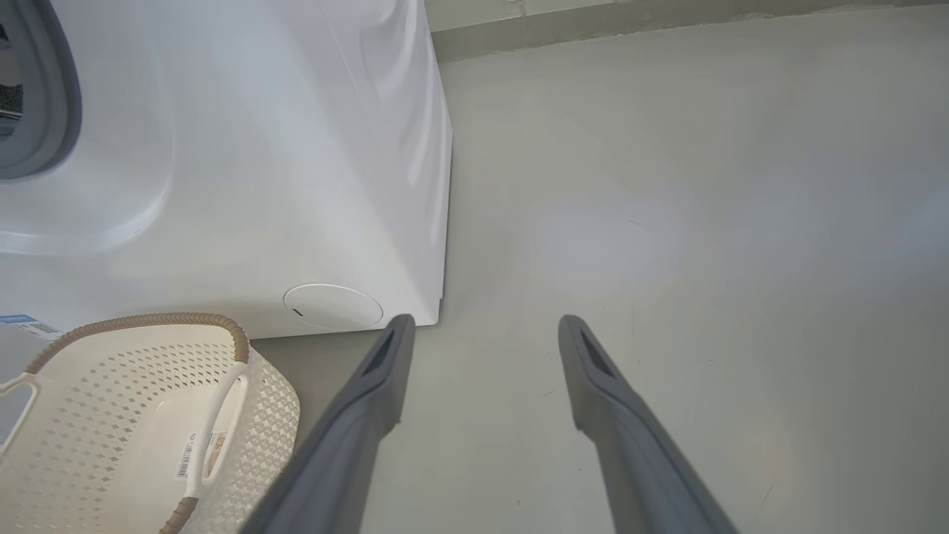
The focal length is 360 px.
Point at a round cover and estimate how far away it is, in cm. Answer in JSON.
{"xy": [333, 305], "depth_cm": 41.0}
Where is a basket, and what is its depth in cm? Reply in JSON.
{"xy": [112, 385], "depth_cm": 42.7}
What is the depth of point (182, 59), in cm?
18.8
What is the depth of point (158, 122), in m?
0.23
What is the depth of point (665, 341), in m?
0.40
